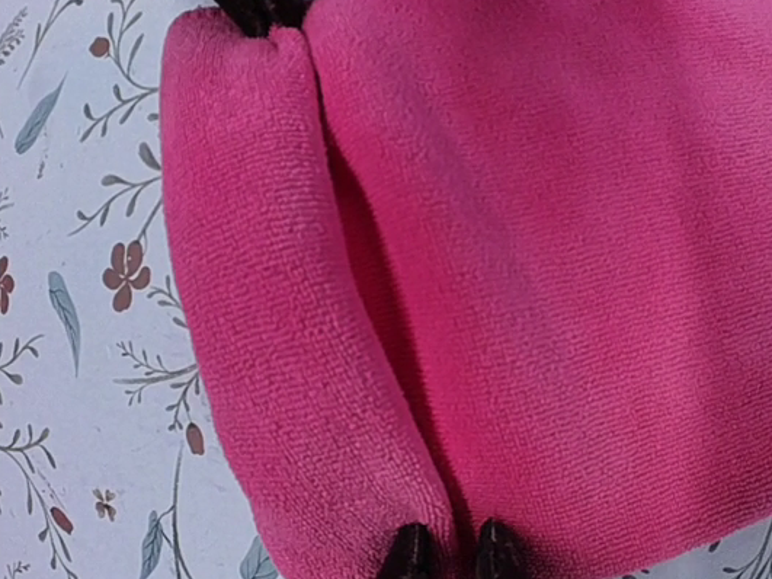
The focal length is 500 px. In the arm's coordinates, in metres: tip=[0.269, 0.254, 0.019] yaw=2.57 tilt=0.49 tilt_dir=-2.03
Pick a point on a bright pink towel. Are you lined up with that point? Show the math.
Bright pink towel: at (538, 233)
Going straight down, the gripper lands at: (455, 516)
Offset right in the image ≈ 0.018 m
Offset up in the image ≈ 0.063 m
Image right, in the arm's axes = (cos(yaw), sin(yaw)) = (cos(2.57), sin(2.57)) = (-0.841, 0.541)
Image up, in the arm's axes = (-sin(yaw), cos(yaw)) = (-0.541, -0.841)
Move = offset right * image right + offset up * image up = 0.018 * (-0.841, 0.541) + 0.063 * (-0.541, -0.841) = (-0.049, -0.043) m
Target = tip + move = (0.269, 0.254) + (-0.049, -0.043) = (0.220, 0.211) m
Length of the move = sqrt((-0.049)^2 + (-0.043)^2) = 0.065 m
Lined up (within 0.02 m)? 0.065 >= 0.02, so no
